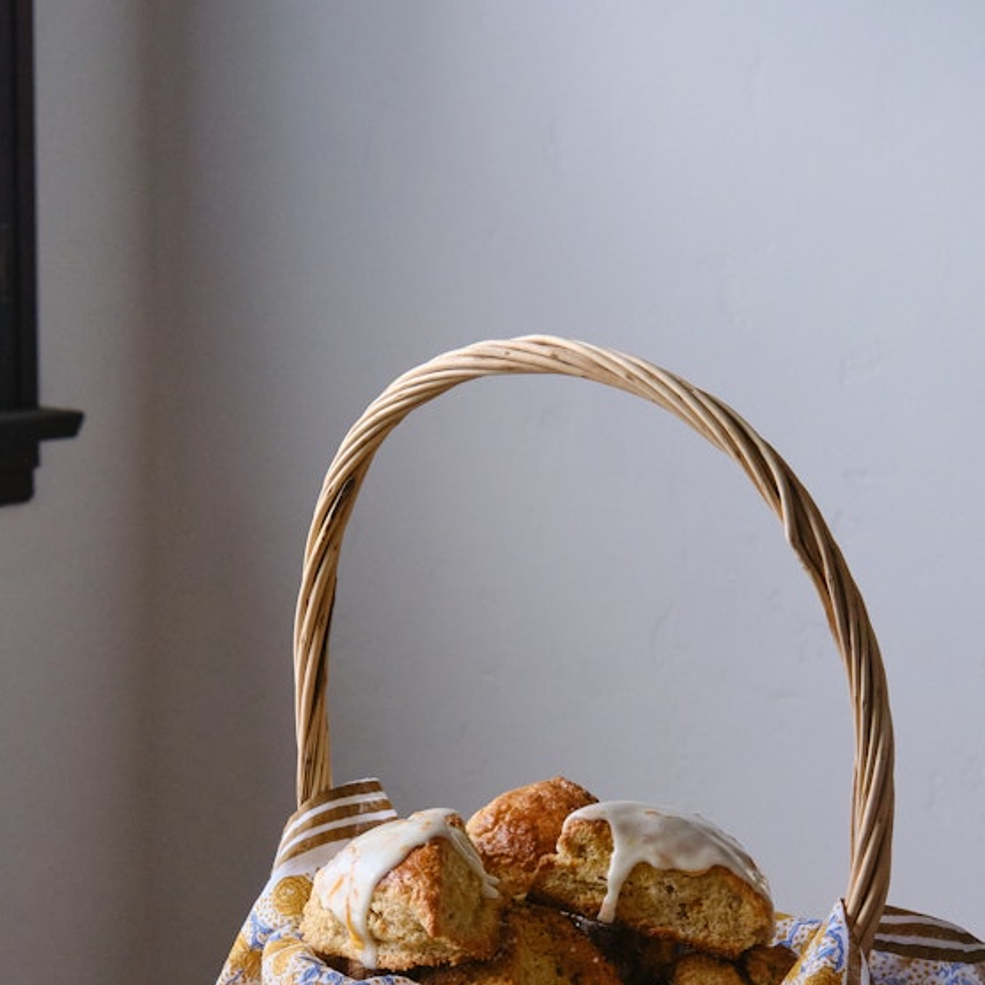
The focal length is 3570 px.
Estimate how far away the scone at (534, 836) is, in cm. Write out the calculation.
Opposite edges: (577, 784), (500, 888)
Real size ≈ 6.5 cm
Apparent size = √((577 − 500)² + (888 − 784)²) = 129 px
Distance from the camera = focal length × real size ÷ apparent size = 3570 × 6.5 ÷ 129 = 179.9 cm
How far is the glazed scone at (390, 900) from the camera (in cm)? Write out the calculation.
Opposite edges: (304, 907), (502, 907)
Real size ≈ 9.3 cm
Apparent size = 502 − 304 = 198 px
Distance from the camera = focal length × real size ÷ apparent size = 3570 × 9.3 ÷ 198 = 167.7 cm
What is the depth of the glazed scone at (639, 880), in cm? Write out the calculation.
Opposite edges: (541, 861), (775, 928)
Real size ≈ 11.6 cm
Apparent size = √((775 − 541)² + (928 − 861)²) = 243 px
Distance from the camera = focal length × real size ÷ apparent size = 3570 × 11.6 ÷ 243 = 170.4 cm
